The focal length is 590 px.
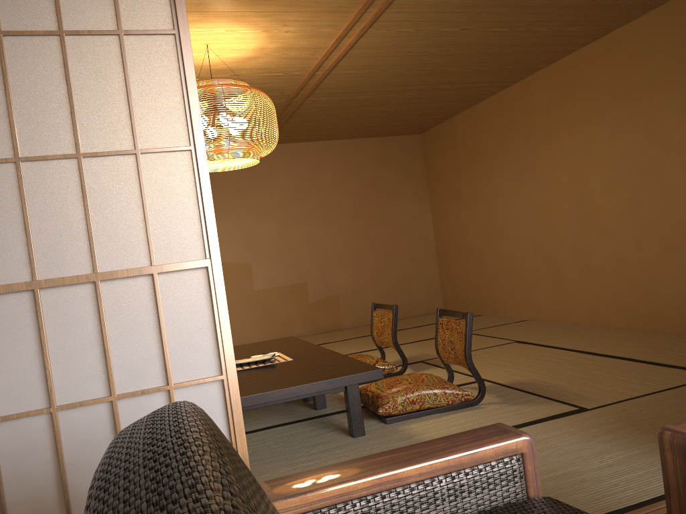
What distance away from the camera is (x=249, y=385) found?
314 centimetres

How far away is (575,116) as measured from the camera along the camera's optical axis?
5415mm

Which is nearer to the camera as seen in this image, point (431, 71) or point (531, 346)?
point (531, 346)

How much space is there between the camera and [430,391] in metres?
3.39

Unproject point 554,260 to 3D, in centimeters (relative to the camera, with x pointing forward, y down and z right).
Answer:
(596, -8, 212)

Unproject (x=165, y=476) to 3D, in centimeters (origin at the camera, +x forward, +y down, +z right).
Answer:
(63, 22, -19)

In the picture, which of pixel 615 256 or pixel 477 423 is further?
pixel 615 256

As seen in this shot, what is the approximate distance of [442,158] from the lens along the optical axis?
7799 mm

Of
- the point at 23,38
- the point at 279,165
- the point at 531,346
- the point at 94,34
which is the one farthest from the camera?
the point at 279,165

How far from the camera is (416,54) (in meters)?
4.80

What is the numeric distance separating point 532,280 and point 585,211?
1113mm

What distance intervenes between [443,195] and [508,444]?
6.81 m

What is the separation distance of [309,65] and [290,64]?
17cm

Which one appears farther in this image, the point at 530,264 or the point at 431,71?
the point at 530,264

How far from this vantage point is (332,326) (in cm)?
781

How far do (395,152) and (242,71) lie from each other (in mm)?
3825

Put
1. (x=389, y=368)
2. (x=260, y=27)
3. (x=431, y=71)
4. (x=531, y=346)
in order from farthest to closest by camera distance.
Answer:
(x=431, y=71)
(x=531, y=346)
(x=389, y=368)
(x=260, y=27)

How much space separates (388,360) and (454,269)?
298 centimetres

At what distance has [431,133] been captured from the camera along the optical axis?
799 cm

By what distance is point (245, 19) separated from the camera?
3.67m

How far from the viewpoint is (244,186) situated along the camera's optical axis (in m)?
7.49

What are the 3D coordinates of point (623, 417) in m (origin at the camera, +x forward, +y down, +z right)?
(2.92, 0.73, 1.38)

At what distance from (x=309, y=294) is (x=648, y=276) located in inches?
162
